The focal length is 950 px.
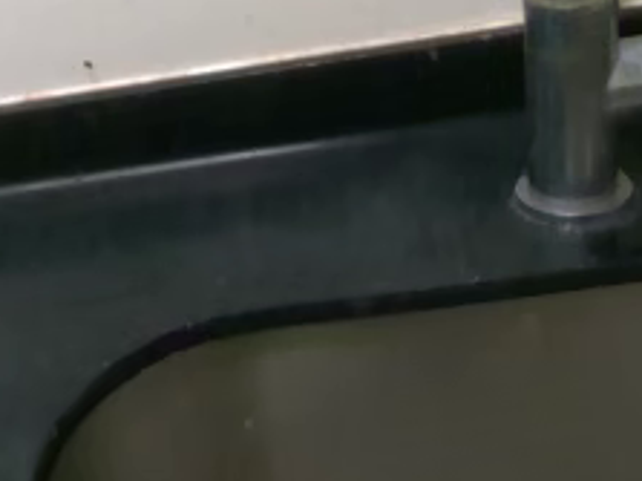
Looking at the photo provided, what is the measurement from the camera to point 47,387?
37.5 cm

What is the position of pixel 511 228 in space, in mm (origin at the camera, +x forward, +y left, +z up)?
(432, -82, 6)

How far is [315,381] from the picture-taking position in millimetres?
410

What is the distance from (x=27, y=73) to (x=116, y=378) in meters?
0.211

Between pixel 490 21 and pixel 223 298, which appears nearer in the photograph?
pixel 223 298

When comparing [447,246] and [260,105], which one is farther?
[260,105]

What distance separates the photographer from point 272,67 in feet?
1.652

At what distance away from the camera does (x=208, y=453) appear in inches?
16.21

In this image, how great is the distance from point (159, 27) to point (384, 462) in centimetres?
24.9

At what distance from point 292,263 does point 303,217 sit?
38mm

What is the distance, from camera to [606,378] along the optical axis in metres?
0.422

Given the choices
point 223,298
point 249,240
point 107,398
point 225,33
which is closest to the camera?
point 107,398

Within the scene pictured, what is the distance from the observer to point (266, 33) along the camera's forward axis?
0.503m

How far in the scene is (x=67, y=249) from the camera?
0.465m

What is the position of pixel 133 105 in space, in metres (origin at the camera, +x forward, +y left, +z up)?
(0.507, 0.103, 0.074)

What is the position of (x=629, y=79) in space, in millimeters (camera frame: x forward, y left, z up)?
(409, -128, 68)

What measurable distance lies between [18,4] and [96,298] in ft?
0.575

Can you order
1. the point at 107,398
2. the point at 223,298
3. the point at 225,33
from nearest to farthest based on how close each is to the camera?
the point at 107,398, the point at 223,298, the point at 225,33

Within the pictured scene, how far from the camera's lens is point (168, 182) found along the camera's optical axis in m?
0.511

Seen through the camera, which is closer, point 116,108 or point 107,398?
point 107,398

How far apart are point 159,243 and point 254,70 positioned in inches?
4.43

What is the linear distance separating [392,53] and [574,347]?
181mm

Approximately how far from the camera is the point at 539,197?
440mm
